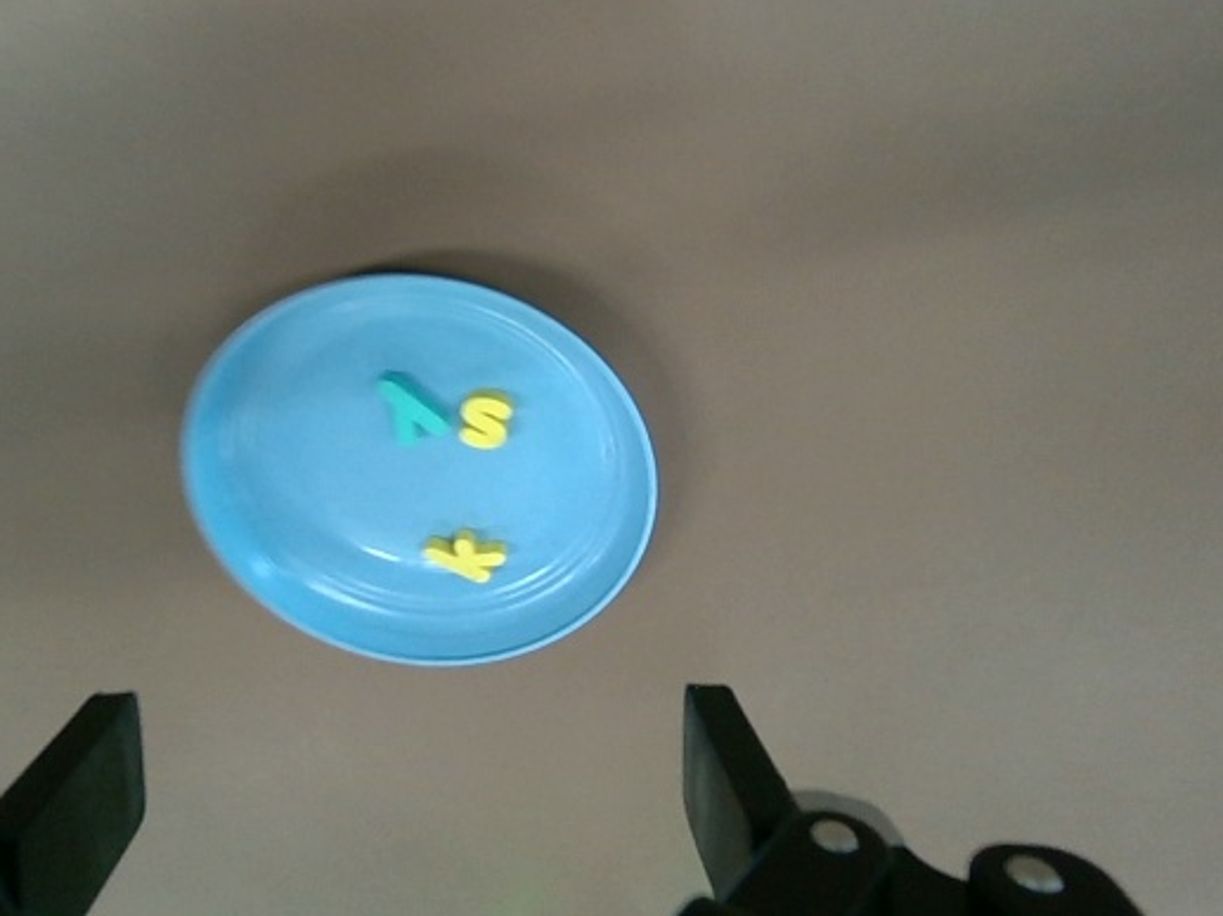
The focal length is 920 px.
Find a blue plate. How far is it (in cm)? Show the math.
Location: (417, 524)
Edge pixels: (185, 469), (654, 469)
Span in the image = 654 - 185 = 469 px
Real span ~ 19.6 cm
Depth = focal length * real span / span in the image = 920 * 19.6 / 469 = 38.4 cm
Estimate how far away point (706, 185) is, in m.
0.335
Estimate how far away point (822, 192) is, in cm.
33.3
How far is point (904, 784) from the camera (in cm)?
48.1
